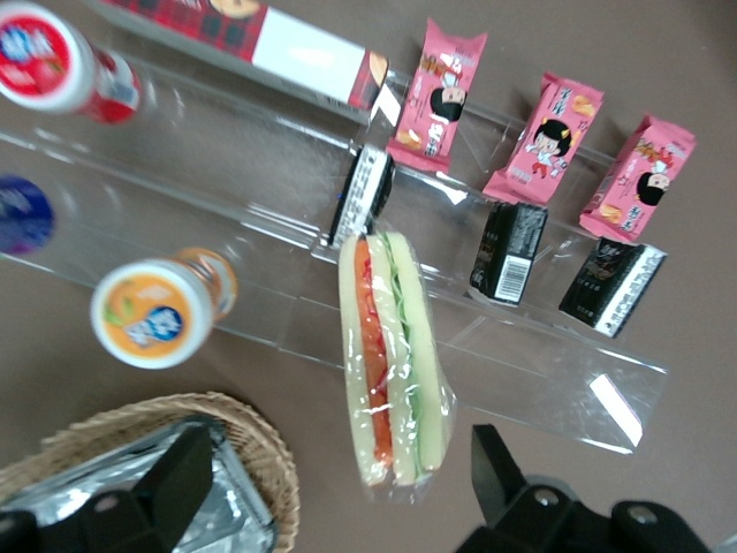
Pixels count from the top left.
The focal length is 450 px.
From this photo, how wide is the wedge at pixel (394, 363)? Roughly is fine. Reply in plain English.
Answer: Looks like 2 inches.
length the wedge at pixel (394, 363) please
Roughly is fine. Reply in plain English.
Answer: It's 6 inches long.
